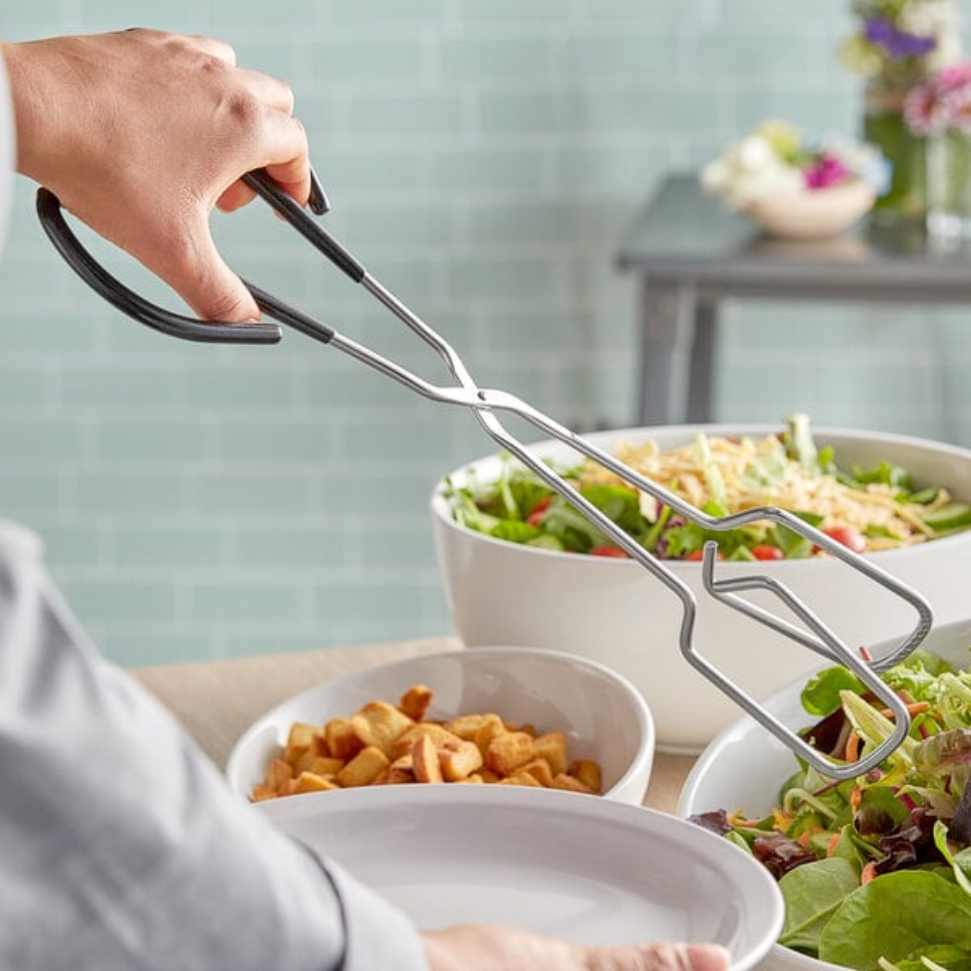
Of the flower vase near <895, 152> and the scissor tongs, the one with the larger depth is the flower vase.
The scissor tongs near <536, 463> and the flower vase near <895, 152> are 1342 millimetres apart.
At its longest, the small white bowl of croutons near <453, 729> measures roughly 172 millimetres.
